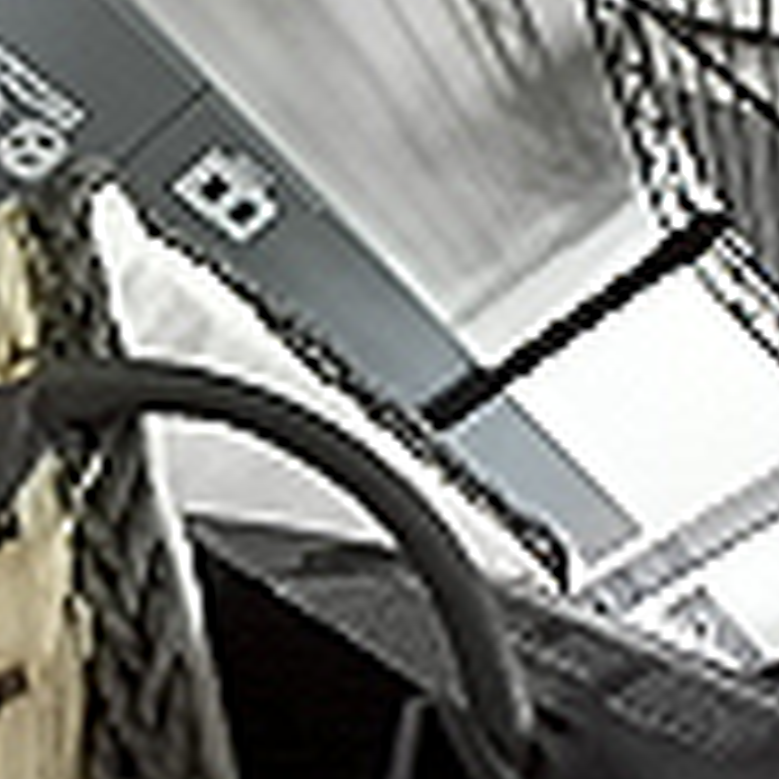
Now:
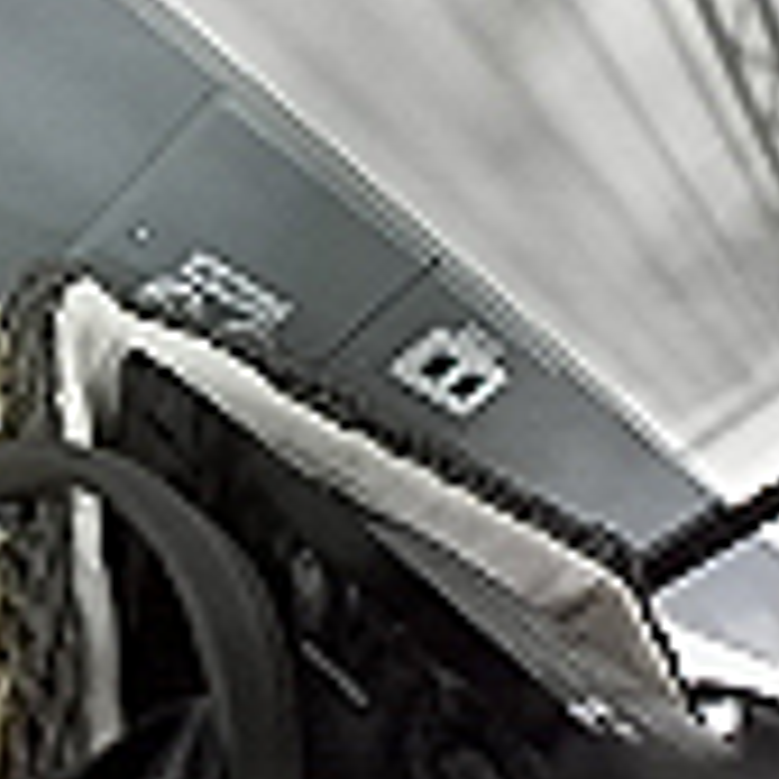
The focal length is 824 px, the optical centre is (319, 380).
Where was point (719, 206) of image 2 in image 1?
[458, 87]
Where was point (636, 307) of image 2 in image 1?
[397, 174]
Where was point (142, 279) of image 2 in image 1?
out of view
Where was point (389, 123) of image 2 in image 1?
out of view
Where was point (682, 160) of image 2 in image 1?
[423, 38]
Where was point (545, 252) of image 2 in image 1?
[313, 110]
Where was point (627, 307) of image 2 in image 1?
[389, 173]
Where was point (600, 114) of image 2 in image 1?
out of view
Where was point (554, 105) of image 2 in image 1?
out of view
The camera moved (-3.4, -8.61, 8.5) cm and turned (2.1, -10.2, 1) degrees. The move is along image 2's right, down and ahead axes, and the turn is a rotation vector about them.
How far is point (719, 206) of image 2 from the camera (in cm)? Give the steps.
Same point in image 1: (458, 87)
Lens distortion: small
With the camera's turn undone = (458, 87) rotated by (-2.1, 10.2, -1) degrees = (607, 104)
Disparity in x = 607 - 719 = -112 px
Pixels from centre = 607 - 319 = 288 px
Depth = (focal length * move right - pixels from centre * move ahead) / disparity = (824 * (-3.4) - 288 * 8.5) / (-112) = (-2801.6 - 2448) / (-112) = -5249.6 / (-112) = 46.9 cm
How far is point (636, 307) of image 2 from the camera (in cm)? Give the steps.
Same point in image 1: (397, 174)
Lens distortion: small
With the camera's turn undone = (397, 174) rotated by (-2.1, 10.2, -1) degrees = (544, 197)
Disparity in y = 197 - 307 = -110 px
Pixels from centre = 197 - 380 = -183 px
Depth = (focal length * move down - pixels from centre * move ahead) / disparity = (824 * (-8.61) - (-183) * 8.5) / (-110) = (-7094.64 - (-1555.5)) / (-110) = -5539.14 / (-110) = 50.4 cm
